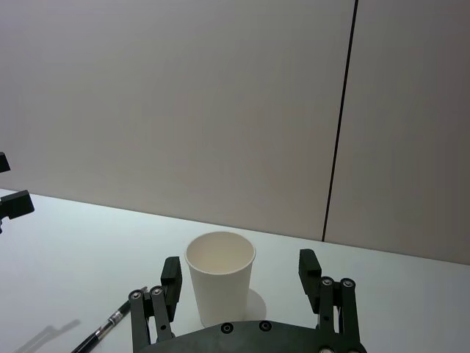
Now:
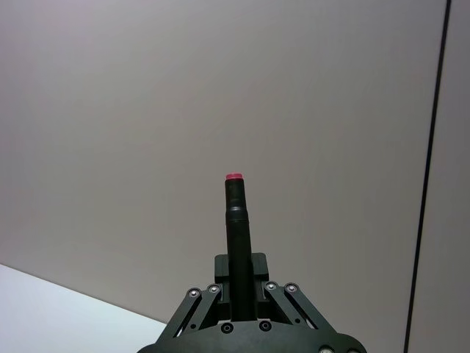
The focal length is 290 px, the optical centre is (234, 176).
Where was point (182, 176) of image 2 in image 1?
[164, 96]
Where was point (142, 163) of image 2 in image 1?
[125, 86]
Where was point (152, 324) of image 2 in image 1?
[149, 217]
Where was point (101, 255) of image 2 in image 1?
[96, 169]
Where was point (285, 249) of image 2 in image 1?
[251, 149]
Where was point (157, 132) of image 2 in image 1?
[137, 56]
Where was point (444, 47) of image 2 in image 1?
out of view
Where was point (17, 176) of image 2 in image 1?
out of view
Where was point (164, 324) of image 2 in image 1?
[158, 217]
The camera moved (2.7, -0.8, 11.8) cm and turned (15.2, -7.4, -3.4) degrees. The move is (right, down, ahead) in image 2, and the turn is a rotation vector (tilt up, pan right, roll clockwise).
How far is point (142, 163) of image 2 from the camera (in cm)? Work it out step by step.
Match in image 1: (125, 86)
Lens distortion: small
Without the rotation = (125, 86) rotated by (-15.2, 7.4, 3.4) degrees = (173, 163)
Disparity in x = 173 − 142 = 31 px
Pixels from centre = 173 − 234 = -61 px
Depth = (focal length × move right − pixels from centre × move ahead) / disparity = (290 × 2.7 − (-61) × 11.8) / 31 = (783 − (-719.8)) / 31 = 1502.8 / 31 = 48.5 cm
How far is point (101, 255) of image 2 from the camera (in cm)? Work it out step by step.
Match in image 1: (96, 169)
Lens distortion: small
Without the rotation = (96, 169) rotated by (-15.2, 7.4, 3.4) degrees = (135, 239)
Disparity in x = 135 − 101 = 34 px
Pixels from centre = 135 − 234 = -99 px
Depth = (focal length × move right − pixels from centre × move ahead) / disparity = (290 × 2.7 − (-99) × 11.8) / 34 = (783 − (-1168.2)) / 34 = 1951.2 / 34 = 57.4 cm
